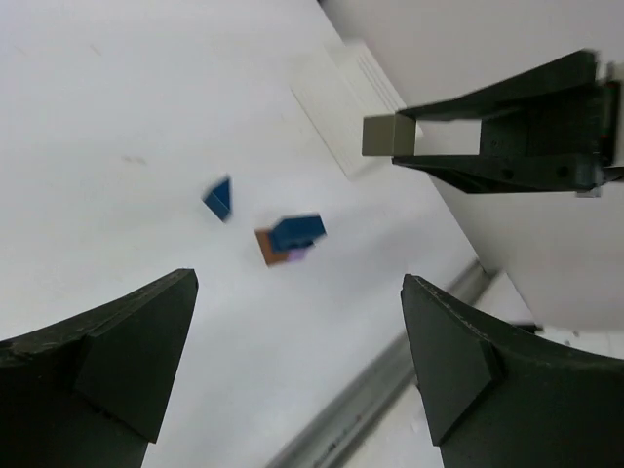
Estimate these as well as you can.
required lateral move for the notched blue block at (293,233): left
